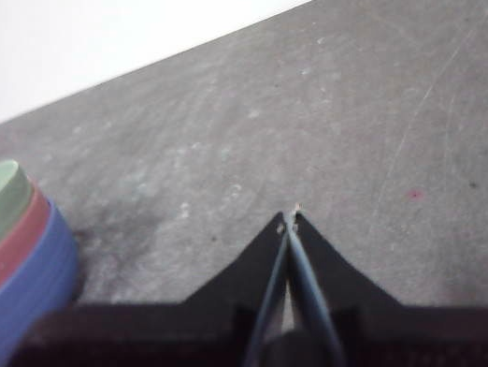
Input: Current distance from fingertips to the green bowl at <3, 191>? Round it.
Output: 24 centimetres
